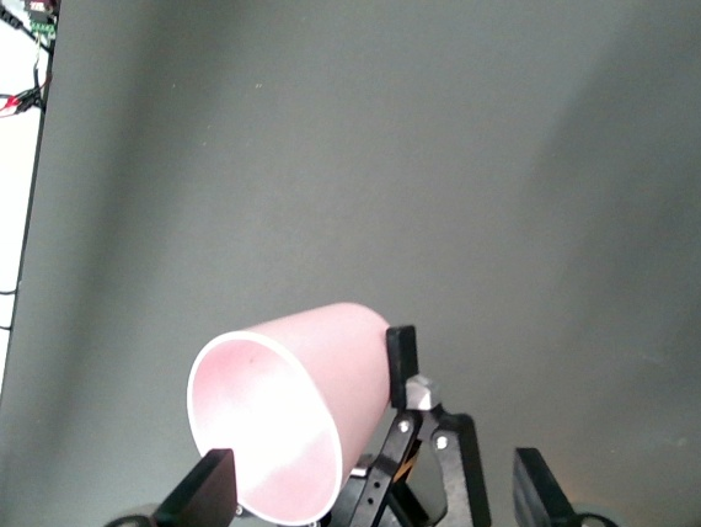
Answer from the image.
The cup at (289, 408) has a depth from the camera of 22.0 cm.
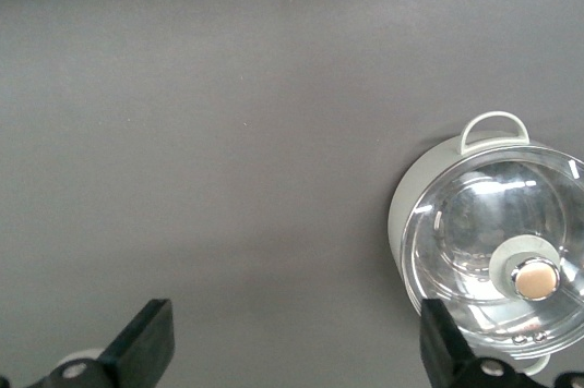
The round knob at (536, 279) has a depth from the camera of 39.2 cm.
